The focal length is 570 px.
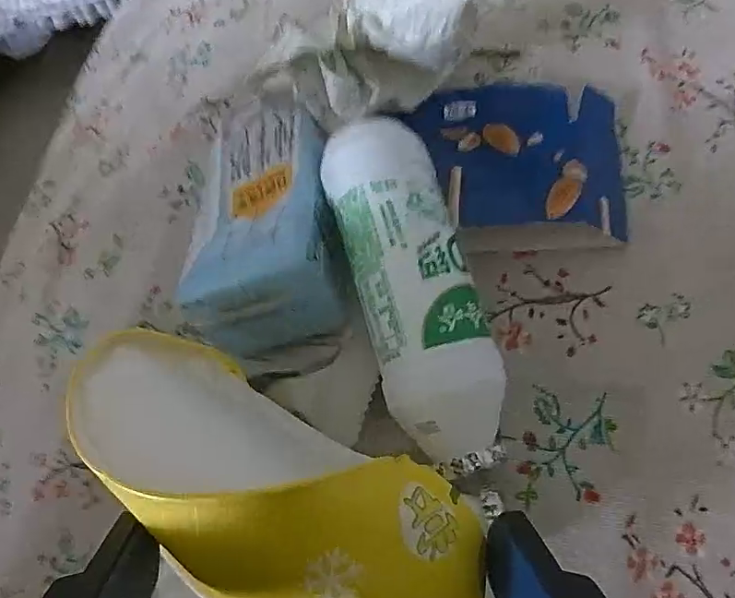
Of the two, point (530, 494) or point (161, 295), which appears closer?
point (530, 494)

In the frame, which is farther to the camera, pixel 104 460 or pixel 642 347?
pixel 642 347

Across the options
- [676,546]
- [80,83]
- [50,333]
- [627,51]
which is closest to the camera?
[676,546]

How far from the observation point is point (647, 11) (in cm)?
23.6

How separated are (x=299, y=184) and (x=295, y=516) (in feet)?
0.410

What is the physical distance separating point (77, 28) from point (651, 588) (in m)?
1.646

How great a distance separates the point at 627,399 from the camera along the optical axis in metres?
0.168

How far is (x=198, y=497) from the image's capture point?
94mm

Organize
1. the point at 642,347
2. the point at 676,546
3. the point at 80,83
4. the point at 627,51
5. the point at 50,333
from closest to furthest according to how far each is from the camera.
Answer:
the point at 676,546 → the point at 642,347 → the point at 627,51 → the point at 50,333 → the point at 80,83

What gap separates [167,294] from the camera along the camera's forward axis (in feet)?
0.844

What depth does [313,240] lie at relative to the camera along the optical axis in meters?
0.172

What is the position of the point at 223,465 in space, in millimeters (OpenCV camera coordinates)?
(-28, 32, 104)

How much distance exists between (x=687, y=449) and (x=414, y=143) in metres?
0.131

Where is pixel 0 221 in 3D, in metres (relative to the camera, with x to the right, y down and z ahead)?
(-0.740, -0.183, 0.983)

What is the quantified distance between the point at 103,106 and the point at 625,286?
0.363 m

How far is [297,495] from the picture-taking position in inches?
3.66

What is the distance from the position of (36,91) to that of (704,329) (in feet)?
4.897

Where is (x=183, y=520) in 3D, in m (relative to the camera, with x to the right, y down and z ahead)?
(-0.034, 0.041, 0.095)

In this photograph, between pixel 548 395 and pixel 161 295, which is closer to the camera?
pixel 548 395

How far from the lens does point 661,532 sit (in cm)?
14.8

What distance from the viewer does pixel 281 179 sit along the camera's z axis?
0.197m

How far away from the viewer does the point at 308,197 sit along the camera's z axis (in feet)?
0.605

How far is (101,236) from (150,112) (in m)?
0.094
